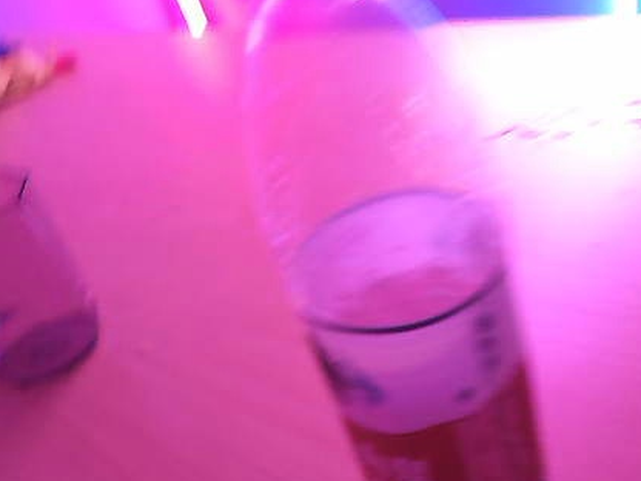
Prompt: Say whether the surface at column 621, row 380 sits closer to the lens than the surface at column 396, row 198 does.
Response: no

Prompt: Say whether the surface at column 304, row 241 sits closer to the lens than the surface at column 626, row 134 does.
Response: yes

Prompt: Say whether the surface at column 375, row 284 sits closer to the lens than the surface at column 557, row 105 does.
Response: yes

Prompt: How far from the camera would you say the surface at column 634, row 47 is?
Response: 574 millimeters

